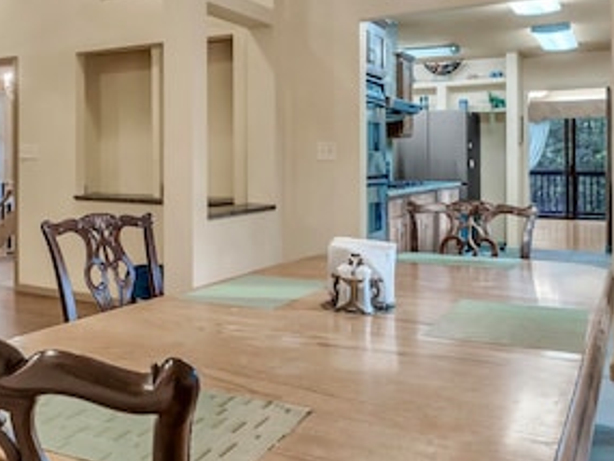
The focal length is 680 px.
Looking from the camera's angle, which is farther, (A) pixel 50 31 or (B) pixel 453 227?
(A) pixel 50 31

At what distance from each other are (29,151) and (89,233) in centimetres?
364

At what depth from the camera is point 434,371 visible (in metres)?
1.33

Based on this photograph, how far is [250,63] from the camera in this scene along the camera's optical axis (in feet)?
13.2

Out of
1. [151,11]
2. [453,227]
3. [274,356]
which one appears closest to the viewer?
[274,356]

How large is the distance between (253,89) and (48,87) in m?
2.04

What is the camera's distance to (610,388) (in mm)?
3504

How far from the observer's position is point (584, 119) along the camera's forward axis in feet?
36.0

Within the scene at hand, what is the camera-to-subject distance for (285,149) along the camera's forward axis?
403 centimetres

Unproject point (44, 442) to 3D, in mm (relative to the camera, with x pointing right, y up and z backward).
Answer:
(-369, -296, -934)

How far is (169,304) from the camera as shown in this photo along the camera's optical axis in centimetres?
184

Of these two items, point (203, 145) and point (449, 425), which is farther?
point (203, 145)

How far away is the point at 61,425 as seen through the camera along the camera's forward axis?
3.22ft

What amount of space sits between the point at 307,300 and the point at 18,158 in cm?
418

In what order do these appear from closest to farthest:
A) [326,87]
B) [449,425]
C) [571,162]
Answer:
1. [449,425]
2. [326,87]
3. [571,162]

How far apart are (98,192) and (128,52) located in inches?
44.4

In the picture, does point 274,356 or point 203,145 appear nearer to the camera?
point 274,356

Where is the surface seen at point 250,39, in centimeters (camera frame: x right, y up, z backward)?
(-35, 116, -405)

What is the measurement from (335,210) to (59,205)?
2.40m

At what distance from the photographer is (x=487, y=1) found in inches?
141

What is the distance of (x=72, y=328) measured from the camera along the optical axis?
5.05 ft

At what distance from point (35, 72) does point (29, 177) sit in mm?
859

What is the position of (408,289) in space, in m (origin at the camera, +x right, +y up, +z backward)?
(0.28, -0.17, -2.11)
